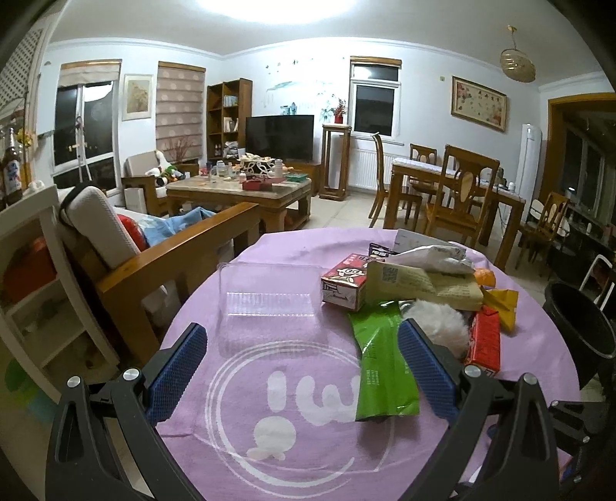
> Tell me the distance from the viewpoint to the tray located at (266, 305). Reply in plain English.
0.253 m, roughly.
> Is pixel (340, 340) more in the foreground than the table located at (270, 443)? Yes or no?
no
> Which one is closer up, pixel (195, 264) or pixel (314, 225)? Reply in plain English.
I'd say pixel (195, 264).
